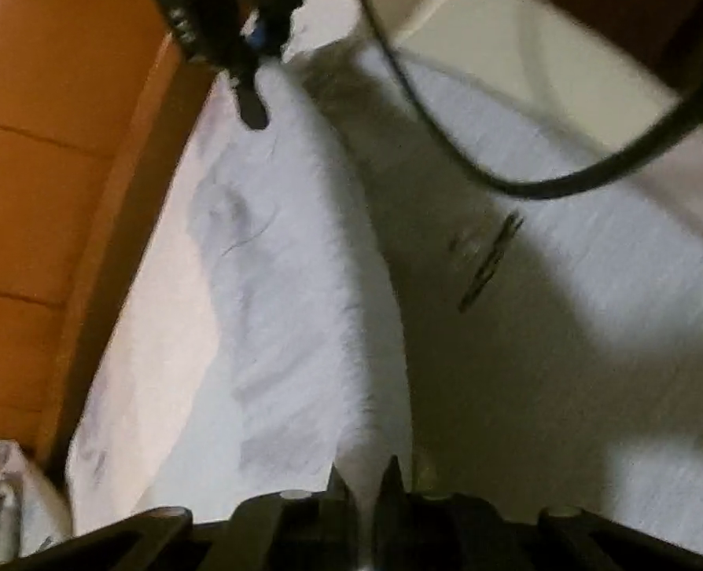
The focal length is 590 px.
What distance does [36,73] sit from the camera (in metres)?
0.573

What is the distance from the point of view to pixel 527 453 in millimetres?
172

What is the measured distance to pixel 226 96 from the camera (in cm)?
51.6

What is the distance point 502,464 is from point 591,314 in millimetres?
56

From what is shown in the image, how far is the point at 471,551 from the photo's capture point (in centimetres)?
7.7

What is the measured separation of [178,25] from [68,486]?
3.198 ft

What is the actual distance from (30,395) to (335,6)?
2.741 ft

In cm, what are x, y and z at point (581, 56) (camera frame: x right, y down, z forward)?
(8.3, -8.6, 19.2)

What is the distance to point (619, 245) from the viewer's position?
16.3 cm

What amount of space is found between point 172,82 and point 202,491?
45.1 centimetres

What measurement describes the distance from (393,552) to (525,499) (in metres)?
0.092

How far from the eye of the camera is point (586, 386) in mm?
160

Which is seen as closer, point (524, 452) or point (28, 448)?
point (524, 452)

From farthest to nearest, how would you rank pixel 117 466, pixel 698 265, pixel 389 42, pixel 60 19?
pixel 117 466, pixel 60 19, pixel 389 42, pixel 698 265

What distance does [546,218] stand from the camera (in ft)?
0.617

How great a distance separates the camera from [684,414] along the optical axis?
0.132 meters

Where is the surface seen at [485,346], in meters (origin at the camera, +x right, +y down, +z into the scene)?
(0.046, 0.021, 0.199)

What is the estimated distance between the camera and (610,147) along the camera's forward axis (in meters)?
0.175

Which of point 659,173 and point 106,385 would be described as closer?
point 659,173

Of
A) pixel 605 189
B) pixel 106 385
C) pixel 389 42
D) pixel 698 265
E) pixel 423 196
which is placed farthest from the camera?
pixel 106 385

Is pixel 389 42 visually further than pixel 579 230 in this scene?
Yes

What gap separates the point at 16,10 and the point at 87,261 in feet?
1.145

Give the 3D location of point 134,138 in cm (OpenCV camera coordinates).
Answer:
(-25.5, -17.5, 64.1)
